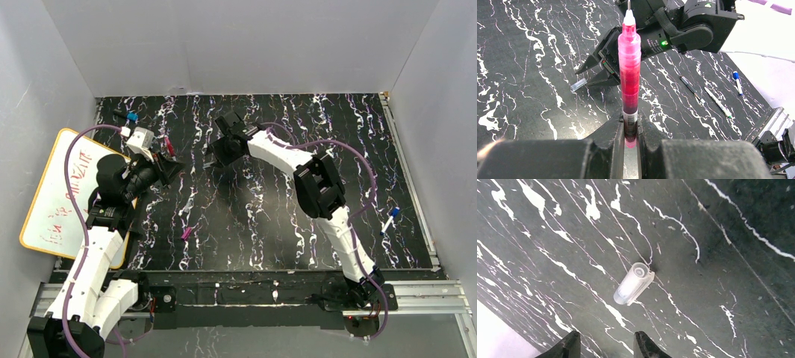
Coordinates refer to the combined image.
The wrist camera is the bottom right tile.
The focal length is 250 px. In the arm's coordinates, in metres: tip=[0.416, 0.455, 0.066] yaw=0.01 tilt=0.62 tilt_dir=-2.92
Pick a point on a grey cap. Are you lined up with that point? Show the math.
Grey cap: at (632, 284)
Where the gripper would land if it went straight down: (637, 295)
Gap right in the picture ≈ -0.004 m
Gap up in the picture ≈ 0.013 m
Picture right, in the arm's axes = (cos(yaw), sin(yaw)) = (cos(0.01), sin(0.01)) = (1.000, 0.010)
Picture up, in the arm's axes = (-sin(yaw), cos(yaw)) = (-0.010, 1.000)
Move = gap right × picture right + gap up × picture up = -0.004 × (1.000, 0.010) + 0.013 × (-0.010, 1.000) = (-0.004, 0.013) m
New position = tip + move = (0.416, 0.455) + (-0.004, 0.013) = (0.412, 0.468) m
Distance to move = √((-0.004)² + 0.013²) = 0.014 m
Lined up (within 0.02 m)? 0.014 < 0.02, so yes
